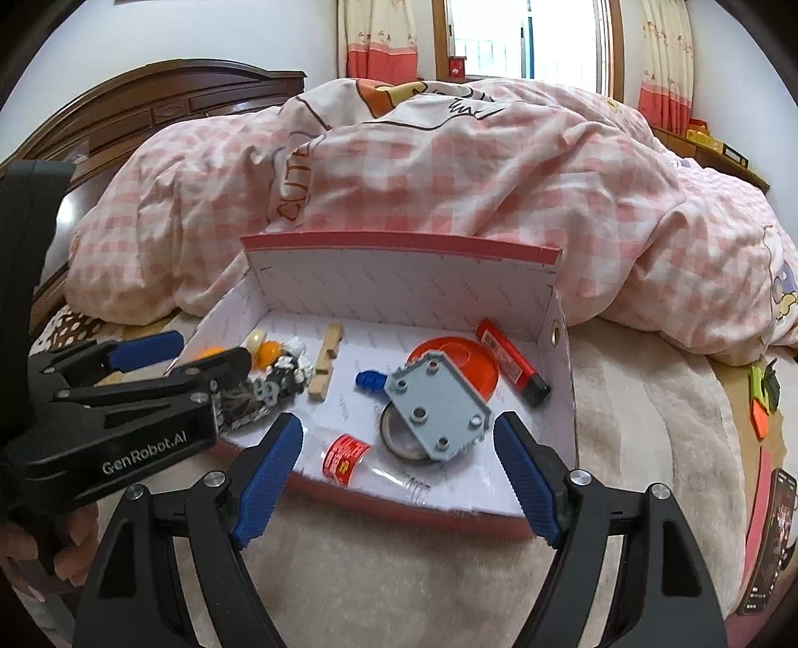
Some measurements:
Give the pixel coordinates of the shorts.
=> no shorts in this image
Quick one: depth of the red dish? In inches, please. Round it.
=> 8 inches
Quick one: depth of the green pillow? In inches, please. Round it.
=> no green pillow in this image
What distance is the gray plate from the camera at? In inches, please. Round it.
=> 7 inches
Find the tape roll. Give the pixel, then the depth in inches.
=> (399,439), 7 inches
